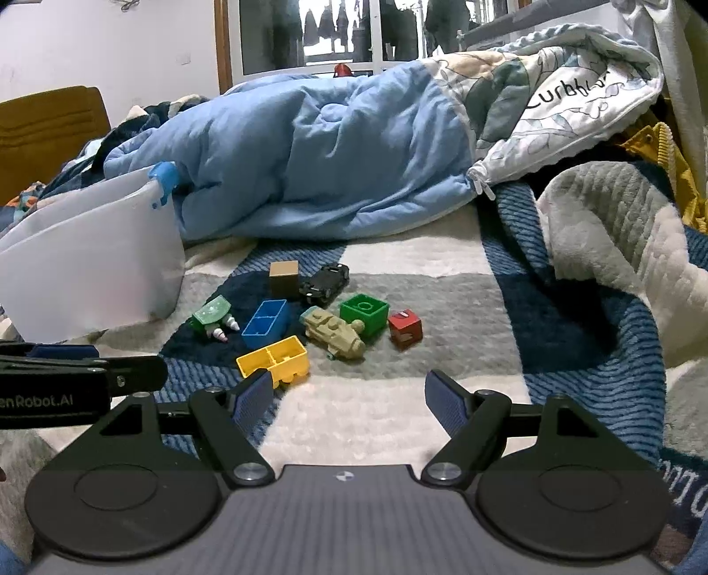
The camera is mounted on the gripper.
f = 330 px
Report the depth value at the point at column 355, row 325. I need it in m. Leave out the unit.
0.255
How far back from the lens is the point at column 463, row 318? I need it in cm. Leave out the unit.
27.2
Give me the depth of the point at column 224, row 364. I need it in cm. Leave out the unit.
25.1
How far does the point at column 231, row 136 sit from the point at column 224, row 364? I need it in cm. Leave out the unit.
27.0
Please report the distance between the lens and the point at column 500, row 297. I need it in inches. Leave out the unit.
11.3
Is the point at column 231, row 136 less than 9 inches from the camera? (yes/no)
no
